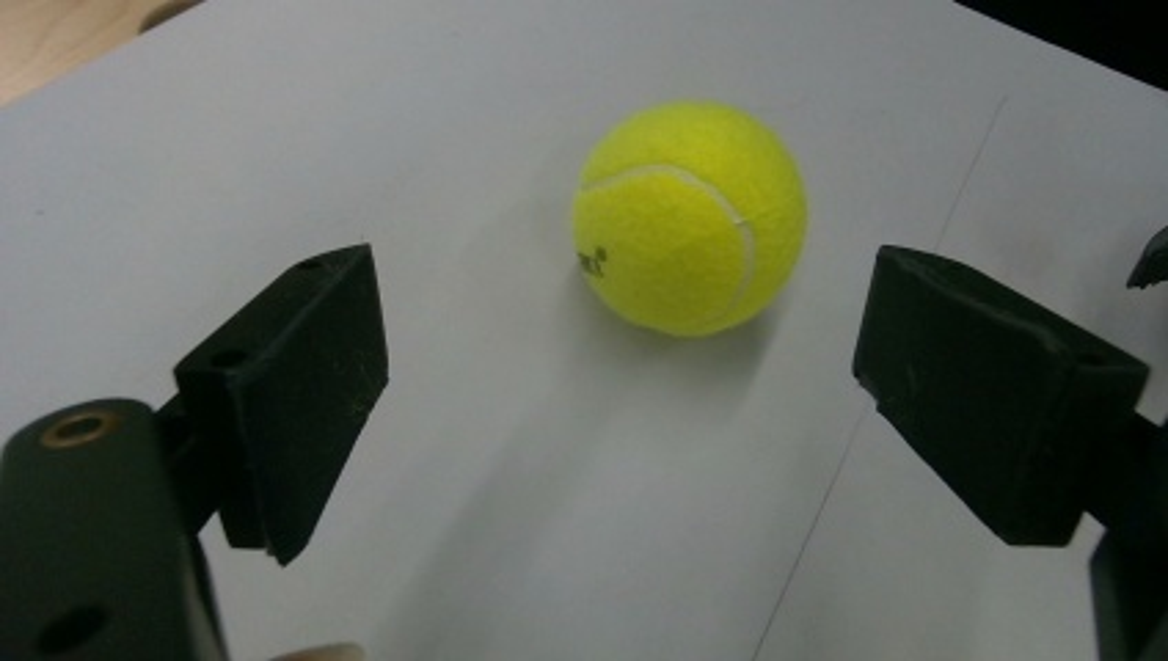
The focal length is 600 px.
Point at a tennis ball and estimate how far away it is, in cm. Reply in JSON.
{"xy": [692, 205], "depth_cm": 14.4}
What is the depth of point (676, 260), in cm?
14.8
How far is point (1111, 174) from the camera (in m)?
0.262
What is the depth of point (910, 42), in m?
0.293
